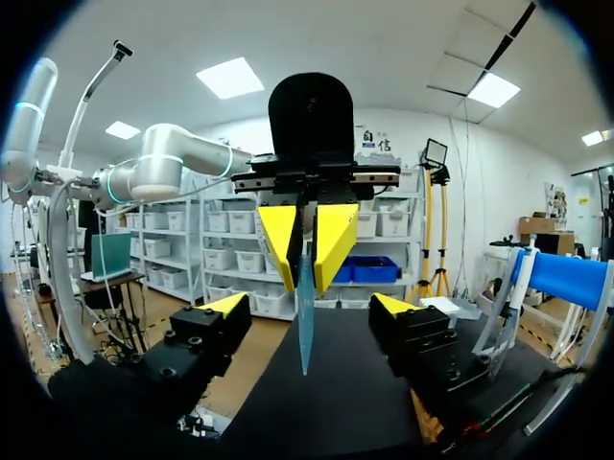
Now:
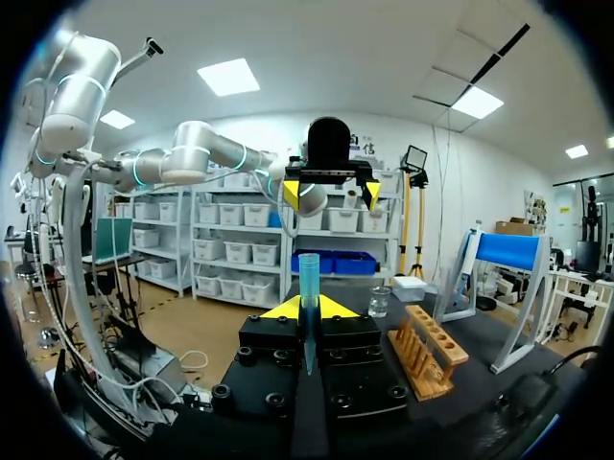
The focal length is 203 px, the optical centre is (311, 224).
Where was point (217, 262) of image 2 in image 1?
[228, 272]
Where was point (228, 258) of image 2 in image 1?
[240, 267]
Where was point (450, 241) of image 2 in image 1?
[474, 241]
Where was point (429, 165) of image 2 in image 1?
[449, 160]
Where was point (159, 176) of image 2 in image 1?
[129, 193]
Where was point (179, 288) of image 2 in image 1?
[191, 299]
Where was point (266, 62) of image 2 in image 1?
[267, 59]
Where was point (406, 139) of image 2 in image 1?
[424, 133]
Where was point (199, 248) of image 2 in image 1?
[209, 258]
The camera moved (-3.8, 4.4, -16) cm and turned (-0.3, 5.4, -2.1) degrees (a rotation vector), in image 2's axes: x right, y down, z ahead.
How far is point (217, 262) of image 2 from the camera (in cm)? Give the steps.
Same point in image 1: (228, 272)
Lens distortion: too large to triangulate
Estimated depth ≈ 209.5 cm
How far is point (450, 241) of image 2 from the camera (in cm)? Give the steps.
Same point in image 1: (474, 241)
Lens distortion: too large to triangulate
Estimated depth ≈ 239.8 cm
